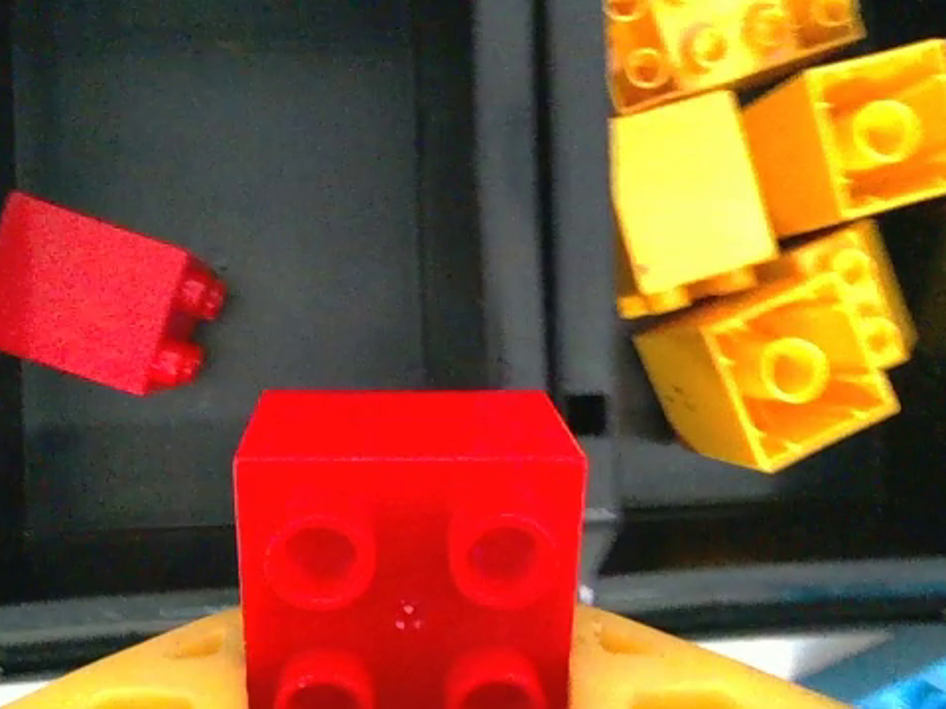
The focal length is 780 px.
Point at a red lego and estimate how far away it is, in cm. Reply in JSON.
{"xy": [408, 520], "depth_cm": 6.8}
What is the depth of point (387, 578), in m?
0.069
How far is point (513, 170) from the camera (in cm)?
12.2
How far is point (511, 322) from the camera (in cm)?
12.2
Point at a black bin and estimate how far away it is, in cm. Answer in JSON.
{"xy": [278, 81], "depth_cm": 19.4}
